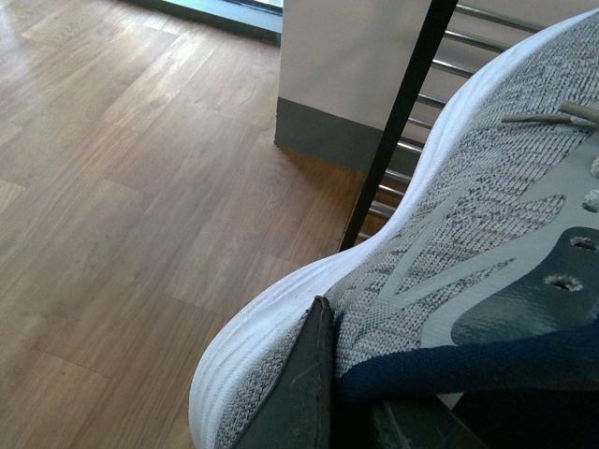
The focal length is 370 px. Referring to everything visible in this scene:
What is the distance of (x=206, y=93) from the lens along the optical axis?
0.939m

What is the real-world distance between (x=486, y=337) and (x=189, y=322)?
2.012 feet

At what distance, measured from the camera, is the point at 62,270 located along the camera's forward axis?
646 millimetres

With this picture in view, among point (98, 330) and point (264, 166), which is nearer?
point (98, 330)

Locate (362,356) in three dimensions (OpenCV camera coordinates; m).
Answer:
(0.012, 0.024, 0.069)

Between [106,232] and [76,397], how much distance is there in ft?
0.939

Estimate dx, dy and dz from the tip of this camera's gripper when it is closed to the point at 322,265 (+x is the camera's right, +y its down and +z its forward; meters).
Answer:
(0.000, -0.007, 0.048)

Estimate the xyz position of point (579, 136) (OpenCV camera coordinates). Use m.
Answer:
(0.072, -0.024, 0.095)

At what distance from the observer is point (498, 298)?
0.065 meters

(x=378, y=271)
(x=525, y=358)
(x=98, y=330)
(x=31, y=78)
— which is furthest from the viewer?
(x=31, y=78)

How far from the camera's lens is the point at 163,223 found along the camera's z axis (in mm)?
723

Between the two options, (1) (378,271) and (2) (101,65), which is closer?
(1) (378,271)

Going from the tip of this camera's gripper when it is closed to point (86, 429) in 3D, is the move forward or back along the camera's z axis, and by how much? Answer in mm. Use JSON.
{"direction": "forward", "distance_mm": 428}

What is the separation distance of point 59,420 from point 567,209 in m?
0.670

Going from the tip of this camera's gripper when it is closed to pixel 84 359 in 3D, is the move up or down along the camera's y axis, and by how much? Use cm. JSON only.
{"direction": "down", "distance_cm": 18.1}

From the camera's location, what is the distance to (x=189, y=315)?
2.055 feet

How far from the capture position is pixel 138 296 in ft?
2.086

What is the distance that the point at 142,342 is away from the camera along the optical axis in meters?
0.597

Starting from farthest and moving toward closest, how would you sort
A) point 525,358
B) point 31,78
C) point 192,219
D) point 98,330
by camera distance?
point 31,78
point 192,219
point 98,330
point 525,358

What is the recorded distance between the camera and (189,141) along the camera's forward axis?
0.846m

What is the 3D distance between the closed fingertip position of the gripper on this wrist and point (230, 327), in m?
0.063

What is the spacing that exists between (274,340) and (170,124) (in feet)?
2.824

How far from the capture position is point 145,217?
72.5cm

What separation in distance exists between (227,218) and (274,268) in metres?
0.145

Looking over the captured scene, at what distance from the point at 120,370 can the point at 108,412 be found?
0.194 feet

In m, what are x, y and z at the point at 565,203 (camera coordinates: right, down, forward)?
(0.057, -0.006, 0.079)
